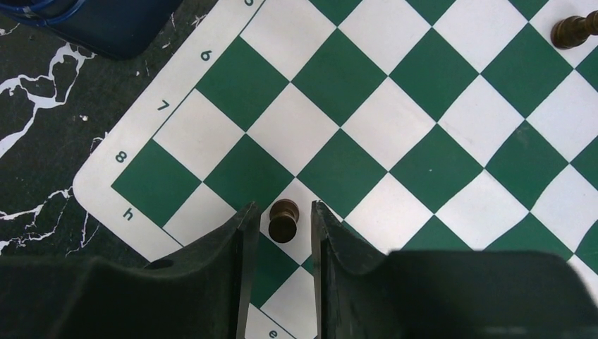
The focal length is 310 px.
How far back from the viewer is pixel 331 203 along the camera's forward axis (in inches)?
6.86

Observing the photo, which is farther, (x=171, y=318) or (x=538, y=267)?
(x=171, y=318)

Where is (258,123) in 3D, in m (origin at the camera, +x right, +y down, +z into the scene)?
(-0.023, -0.027, 0.169)

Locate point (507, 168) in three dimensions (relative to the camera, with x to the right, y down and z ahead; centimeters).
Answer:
(11.8, -0.2, 17.2)

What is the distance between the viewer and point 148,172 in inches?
6.76

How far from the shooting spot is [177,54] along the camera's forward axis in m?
0.164

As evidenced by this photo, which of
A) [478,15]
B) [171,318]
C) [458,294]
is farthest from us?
[478,15]

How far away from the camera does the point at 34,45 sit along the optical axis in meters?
0.164

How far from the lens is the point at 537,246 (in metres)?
0.177

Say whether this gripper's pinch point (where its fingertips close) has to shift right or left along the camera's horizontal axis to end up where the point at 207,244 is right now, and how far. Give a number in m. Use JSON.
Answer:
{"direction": "left", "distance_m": 0.020}

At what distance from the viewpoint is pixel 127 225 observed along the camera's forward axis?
17.5 cm

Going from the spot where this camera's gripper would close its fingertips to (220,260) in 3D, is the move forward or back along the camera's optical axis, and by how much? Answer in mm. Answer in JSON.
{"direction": "back", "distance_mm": 59}

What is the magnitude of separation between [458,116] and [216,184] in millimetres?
140

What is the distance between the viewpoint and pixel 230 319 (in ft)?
0.341

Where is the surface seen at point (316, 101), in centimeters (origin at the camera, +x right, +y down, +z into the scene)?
(1.0, -3.9, 16.7)

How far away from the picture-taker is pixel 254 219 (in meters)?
0.157

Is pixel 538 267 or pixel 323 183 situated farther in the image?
pixel 323 183

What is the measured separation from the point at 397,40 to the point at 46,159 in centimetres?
20.6

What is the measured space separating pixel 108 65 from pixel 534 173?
0.245m

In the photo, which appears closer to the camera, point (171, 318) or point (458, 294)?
point (458, 294)

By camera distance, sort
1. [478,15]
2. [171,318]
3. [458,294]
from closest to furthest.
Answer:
[458,294]
[171,318]
[478,15]

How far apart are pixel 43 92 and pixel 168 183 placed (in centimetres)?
8.4

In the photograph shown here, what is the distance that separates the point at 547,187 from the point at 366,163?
0.106 m

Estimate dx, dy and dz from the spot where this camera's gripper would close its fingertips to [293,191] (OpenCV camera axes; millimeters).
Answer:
(5, -7, 24)

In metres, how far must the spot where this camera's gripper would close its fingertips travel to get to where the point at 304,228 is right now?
0.032

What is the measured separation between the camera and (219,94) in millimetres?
167

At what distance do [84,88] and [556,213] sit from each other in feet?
0.908
